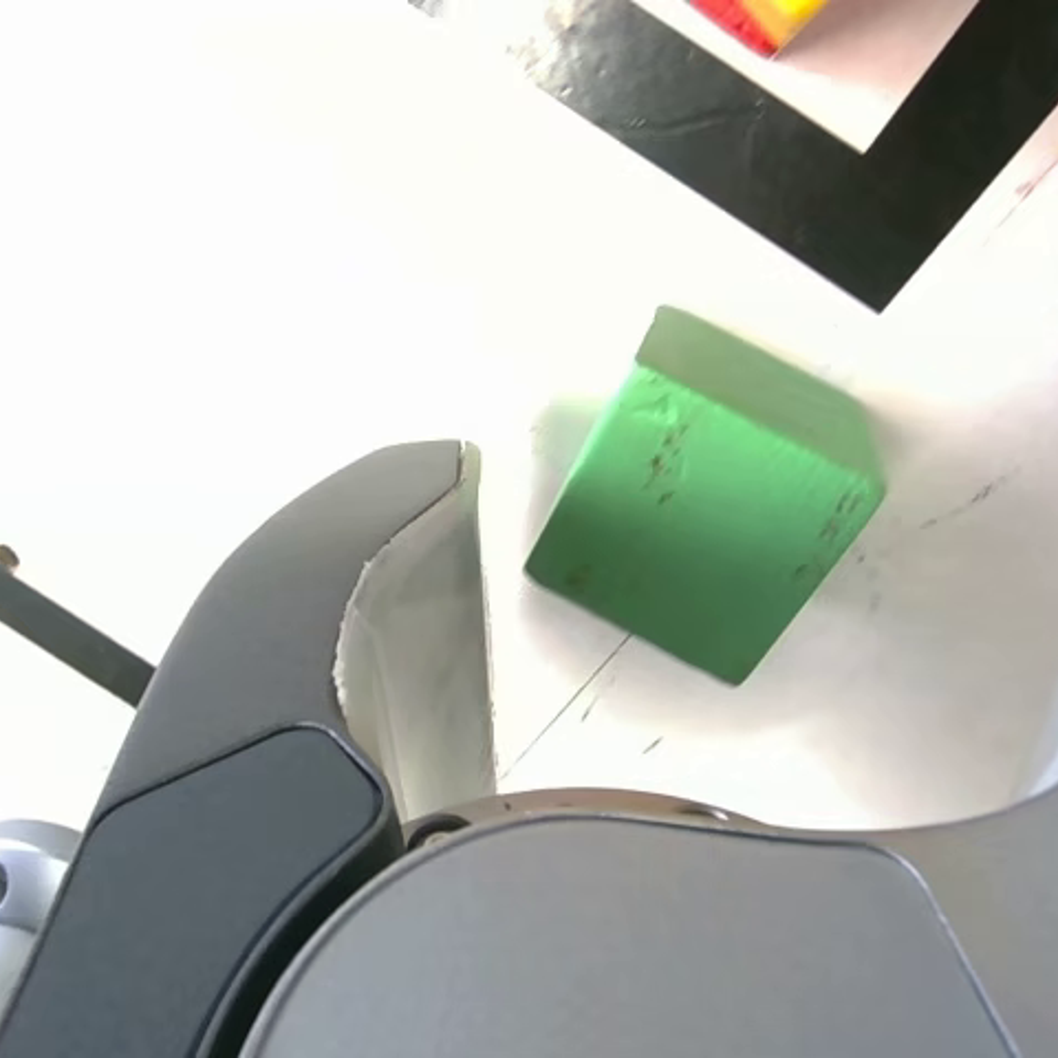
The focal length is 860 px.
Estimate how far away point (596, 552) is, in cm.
13.2
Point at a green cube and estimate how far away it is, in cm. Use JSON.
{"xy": [710, 497], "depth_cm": 12.3}
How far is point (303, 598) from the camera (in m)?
0.087
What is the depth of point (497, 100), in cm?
14.6
